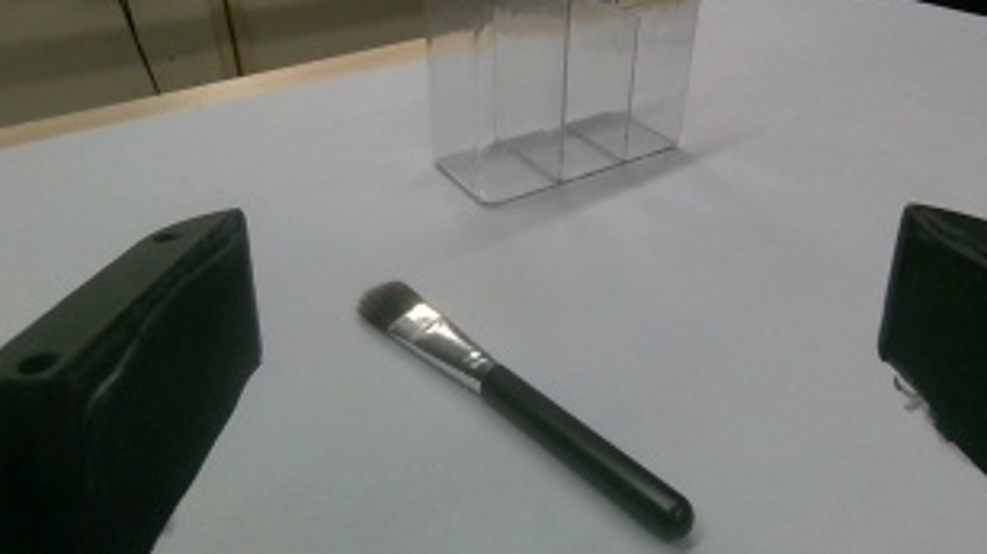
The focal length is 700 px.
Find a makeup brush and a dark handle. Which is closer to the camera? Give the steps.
Makeup brush: pixel (392, 309), depth ≈ 26.2 cm
Dark handle: pixel (652, 504), depth ≈ 18.5 cm
Comparison: 18.5 < 26.2
Closer: dark handle
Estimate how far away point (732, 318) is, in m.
0.263
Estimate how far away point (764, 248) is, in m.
0.302
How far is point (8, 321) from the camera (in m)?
0.265
